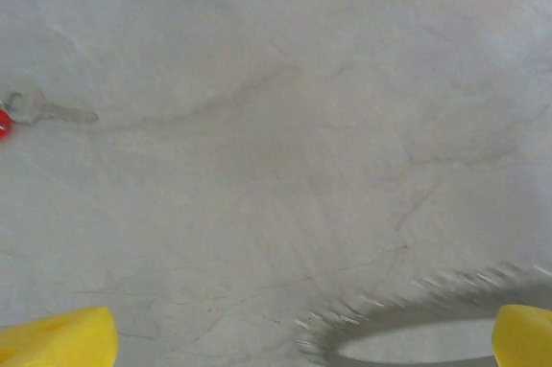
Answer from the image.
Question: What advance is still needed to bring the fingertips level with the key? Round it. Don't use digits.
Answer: seventeen centimetres

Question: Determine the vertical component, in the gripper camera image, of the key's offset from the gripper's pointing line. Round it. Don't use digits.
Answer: up one centimetre

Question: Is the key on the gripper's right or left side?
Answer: left

